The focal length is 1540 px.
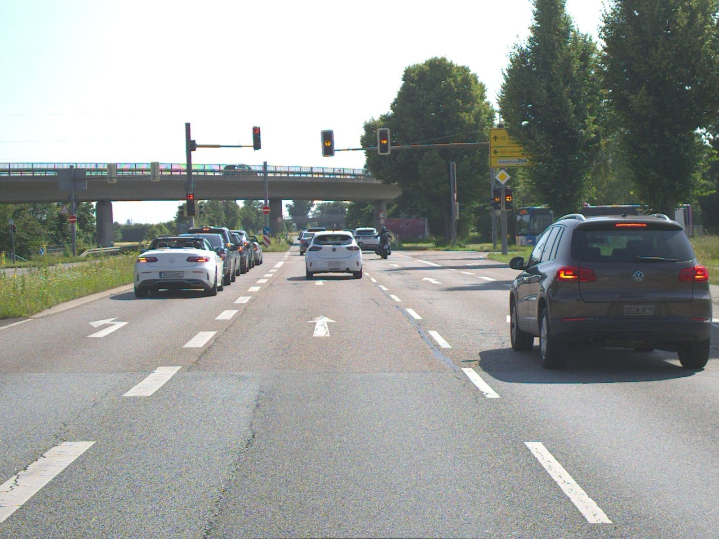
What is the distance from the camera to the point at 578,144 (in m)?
64.7

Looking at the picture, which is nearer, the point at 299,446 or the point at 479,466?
the point at 479,466

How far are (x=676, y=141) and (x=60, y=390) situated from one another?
34.6m

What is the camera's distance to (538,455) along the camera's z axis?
10488 millimetres

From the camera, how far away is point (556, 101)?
210 feet

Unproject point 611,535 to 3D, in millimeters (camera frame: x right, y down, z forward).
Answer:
(1278, 1337, 7800)

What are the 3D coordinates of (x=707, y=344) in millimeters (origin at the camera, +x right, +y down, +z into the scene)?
(3469, 748, 15371)

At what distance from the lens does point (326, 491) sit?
29.8 feet

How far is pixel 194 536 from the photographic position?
7665 mm

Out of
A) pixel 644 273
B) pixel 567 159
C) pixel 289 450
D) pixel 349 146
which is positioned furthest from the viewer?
pixel 349 146

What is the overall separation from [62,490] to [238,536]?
1.71 m

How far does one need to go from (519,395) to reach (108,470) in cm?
553

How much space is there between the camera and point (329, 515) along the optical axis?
827 cm

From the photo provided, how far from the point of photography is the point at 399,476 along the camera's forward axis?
31.9ft

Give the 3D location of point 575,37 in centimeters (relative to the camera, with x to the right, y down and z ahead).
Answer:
(923, -985, 6562)

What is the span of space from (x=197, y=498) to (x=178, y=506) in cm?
25

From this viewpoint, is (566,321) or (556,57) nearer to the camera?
(566,321)

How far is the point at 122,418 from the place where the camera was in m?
12.5

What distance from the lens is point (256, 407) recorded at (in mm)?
13385

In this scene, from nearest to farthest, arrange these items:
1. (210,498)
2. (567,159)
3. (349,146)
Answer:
(210,498)
(567,159)
(349,146)

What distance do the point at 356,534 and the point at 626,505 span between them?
1.74 m

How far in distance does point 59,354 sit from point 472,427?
8.50 m

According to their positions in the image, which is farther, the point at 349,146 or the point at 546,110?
the point at 349,146
